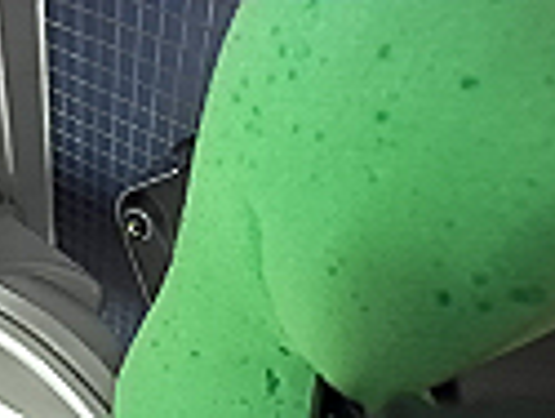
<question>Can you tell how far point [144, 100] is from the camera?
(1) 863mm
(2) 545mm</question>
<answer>1</answer>
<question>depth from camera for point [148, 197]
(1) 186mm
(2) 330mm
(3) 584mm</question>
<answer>3</answer>
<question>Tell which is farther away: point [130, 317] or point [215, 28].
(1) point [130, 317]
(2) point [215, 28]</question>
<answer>1</answer>
